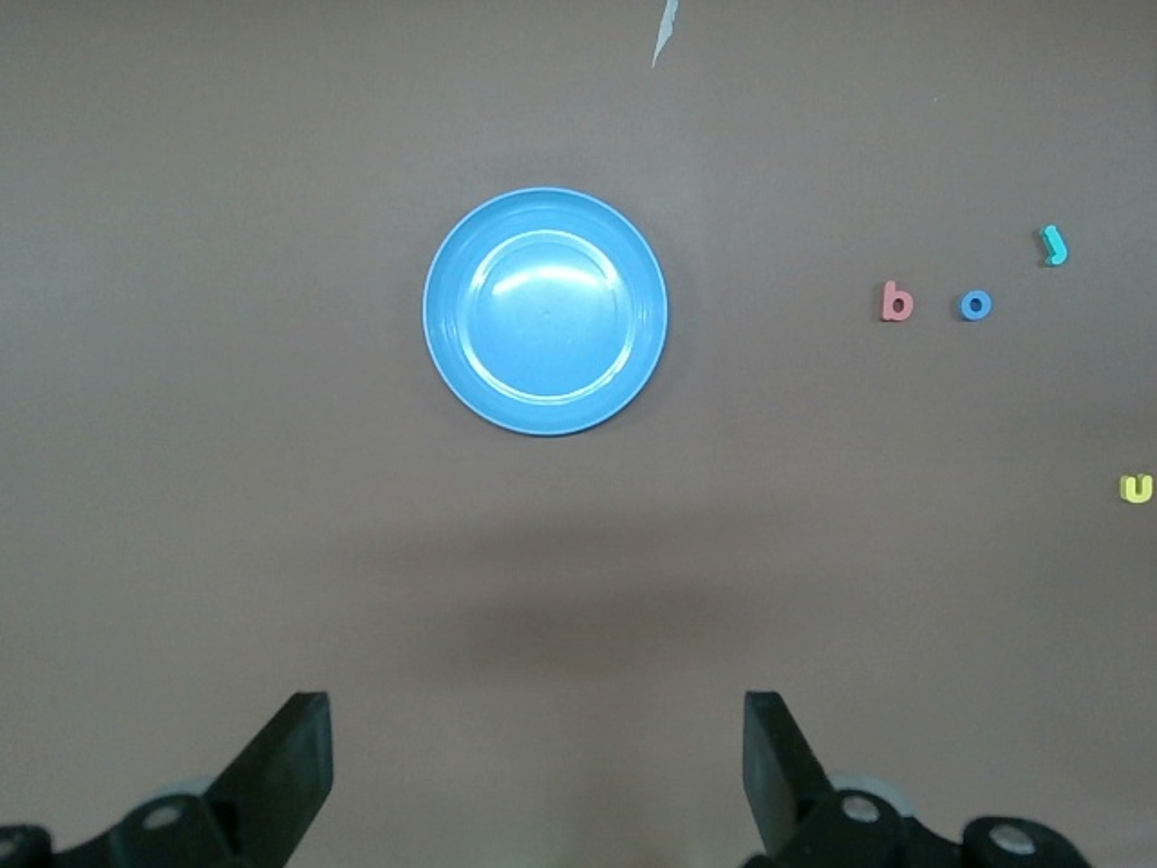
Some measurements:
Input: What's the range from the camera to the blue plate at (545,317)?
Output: 22.9 inches
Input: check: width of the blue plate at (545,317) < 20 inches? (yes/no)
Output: Yes
